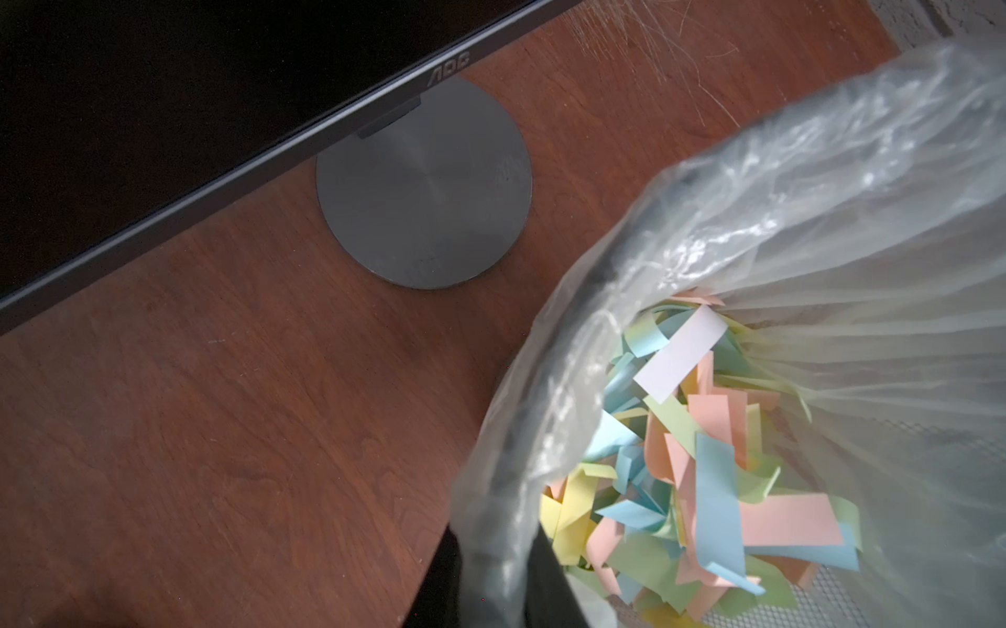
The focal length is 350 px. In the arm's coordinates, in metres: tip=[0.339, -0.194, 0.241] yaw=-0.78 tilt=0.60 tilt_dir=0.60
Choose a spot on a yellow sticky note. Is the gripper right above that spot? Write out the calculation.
Yellow sticky note: pixel (581, 485)
Where the gripper would land: (498, 516)
Gap right in the picture ~ 0.059 m
Gap up in the picture ~ -0.025 m (measured parallel to the ground, though from here the point appears above the landing spot)
Picture right, in the arm's axes = (cos(yaw), sin(yaw)) = (cos(-0.78), sin(-0.78)) = (0.711, -0.703)
Picture up, in the arm's axes = (-sin(yaw), cos(yaw)) = (0.703, 0.711)
Move = gap right * picture right + gap up * picture up = 0.059 * (0.711, -0.703) + (-0.025) * (0.703, 0.711) = (0.024, -0.059) m
Goal = tip + move = (0.339, -0.194) + (0.024, -0.059) = (0.363, -0.253) m
Distance to move = sqrt(0.024**2 + (-0.059)**2) = 0.064 m
Lined up (within 0.02 m)? 0.064 >= 0.02, so no
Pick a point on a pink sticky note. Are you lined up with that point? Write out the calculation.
Pink sticky note: pixel (791, 519)
Where the gripper would land: (498, 516)
Gap right in the picture ~ 0.141 m
Gap up in the picture ~ -0.029 m
Picture right, in the arm's axes = (cos(yaw), sin(yaw)) = (cos(-0.78), sin(-0.78)) = (0.711, -0.703)
Picture up, in the arm's axes = (-sin(yaw), cos(yaw)) = (0.703, 0.711)
Move = gap right * picture right + gap up * picture up = 0.141 * (0.711, -0.703) + (-0.029) * (0.703, 0.711) = (0.080, -0.120) m
Goal = tip + move = (0.339, -0.194) + (0.080, -0.120) = (0.419, -0.314) m
Distance to move = sqrt(0.080**2 + (-0.120)**2) = 0.144 m
Lined up (within 0.02 m)? 0.144 >= 0.02, so no
